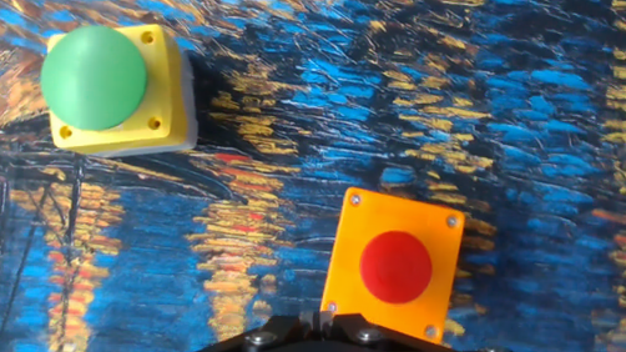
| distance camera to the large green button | 317 mm |
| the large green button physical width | 59 mm |
